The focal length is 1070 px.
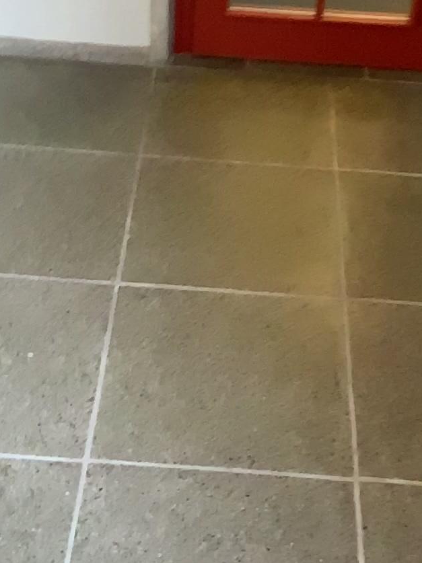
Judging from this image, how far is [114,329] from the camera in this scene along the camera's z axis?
10.7 feet

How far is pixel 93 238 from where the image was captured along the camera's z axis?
11.6ft

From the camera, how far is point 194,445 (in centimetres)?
296

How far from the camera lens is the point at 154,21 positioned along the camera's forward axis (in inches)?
167

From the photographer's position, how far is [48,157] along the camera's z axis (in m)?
3.85

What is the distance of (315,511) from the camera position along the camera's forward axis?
9.31 ft

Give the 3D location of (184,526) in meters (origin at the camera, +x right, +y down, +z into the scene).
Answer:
(-0.07, 0.62, 2.78)

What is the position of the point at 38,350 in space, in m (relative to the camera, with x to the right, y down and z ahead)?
(-0.51, 0.20, 3.18)

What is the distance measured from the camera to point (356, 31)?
4327 mm

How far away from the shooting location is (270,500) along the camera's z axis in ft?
9.35

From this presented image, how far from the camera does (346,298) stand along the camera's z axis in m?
3.40
